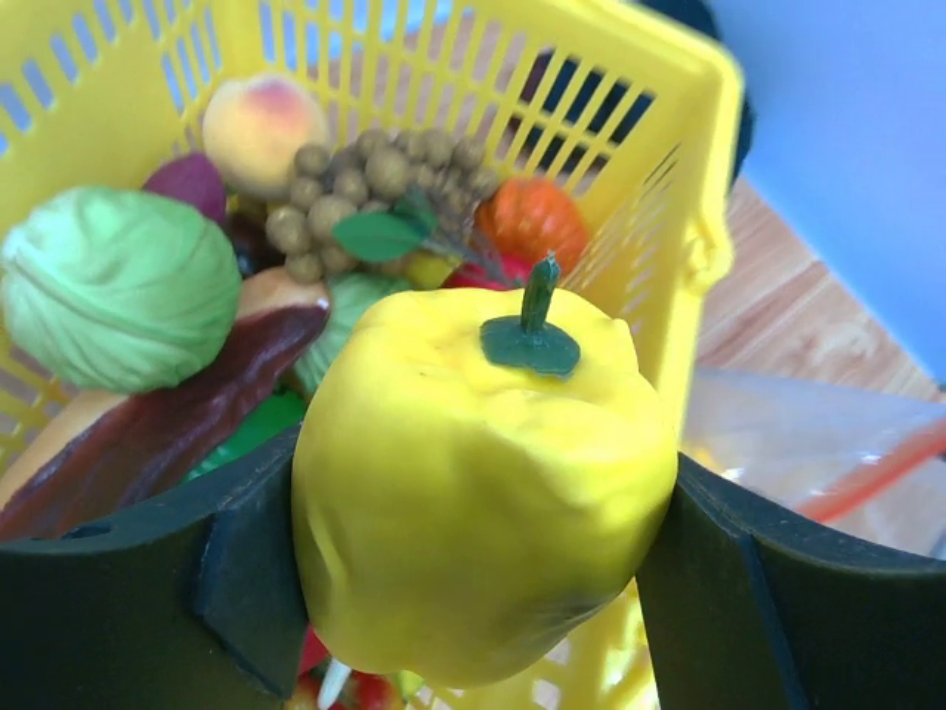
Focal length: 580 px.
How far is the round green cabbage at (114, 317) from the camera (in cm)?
26.2
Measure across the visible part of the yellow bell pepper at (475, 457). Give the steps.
Physical size ≈ 7.8 cm
Edge pixels: (436, 292), (525, 666)
Apparent size = √((525 − 436)² + (666 − 292)²) = 384 px
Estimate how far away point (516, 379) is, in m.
0.10
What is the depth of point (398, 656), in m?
0.12
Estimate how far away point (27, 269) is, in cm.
23.4
